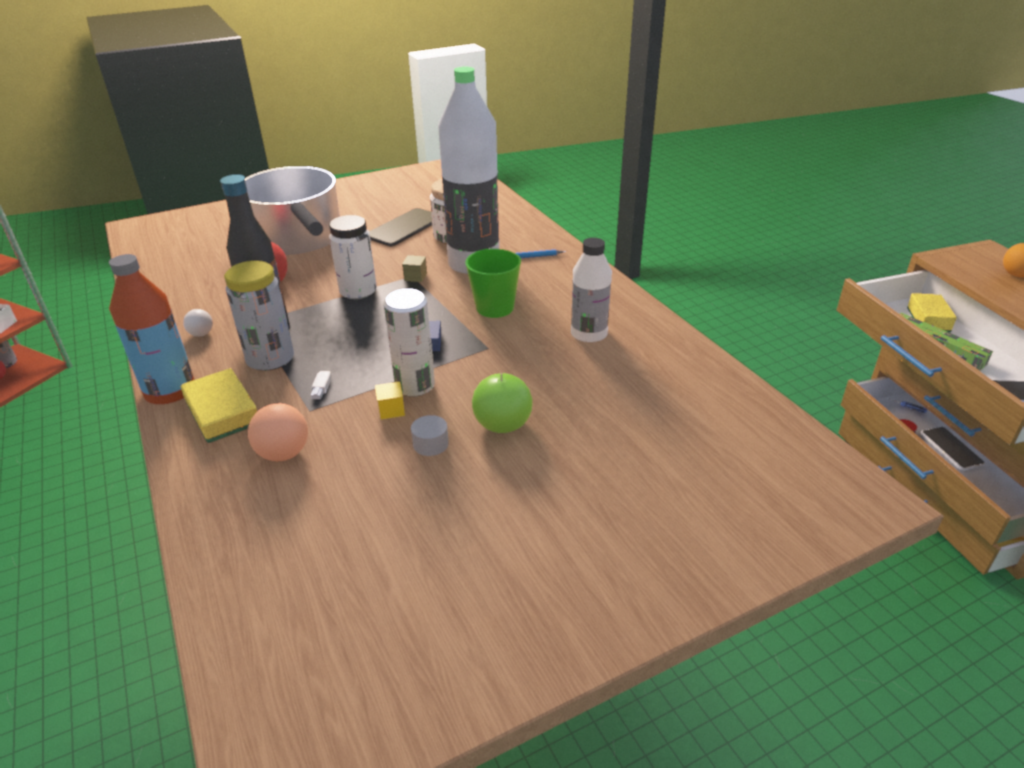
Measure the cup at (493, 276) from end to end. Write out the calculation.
True size ≈ 10.7 cm
Edge pixels: (493, 249), (493, 317)
Size in the image = 317 - 249 = 68 px
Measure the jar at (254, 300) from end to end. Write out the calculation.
True size ≈ 14.6 cm
Edge pixels: (245, 262), (272, 369)
Size in the image = sqrt((272 - 245)^2 + (369 - 262)^2) = 110 px
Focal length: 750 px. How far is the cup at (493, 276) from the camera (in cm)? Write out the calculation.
Depth = focal length * true size / size in the image = 750 * 10.7 / 68 = 118.0 cm
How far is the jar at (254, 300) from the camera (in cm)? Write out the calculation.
Depth = focal length * true size / size in the image = 750 * 14.6 / 110 = 99.5 cm
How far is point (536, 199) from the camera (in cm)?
340.9
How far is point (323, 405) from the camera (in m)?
0.965
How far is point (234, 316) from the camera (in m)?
0.981
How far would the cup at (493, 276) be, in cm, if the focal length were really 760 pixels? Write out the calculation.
Depth = focal length * true size / size in the image = 760 * 10.7 / 68 = 119.6 cm
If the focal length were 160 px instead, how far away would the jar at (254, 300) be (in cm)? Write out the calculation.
Depth = focal length * true size / size in the image = 160 * 14.6 / 110 = 21.2 cm
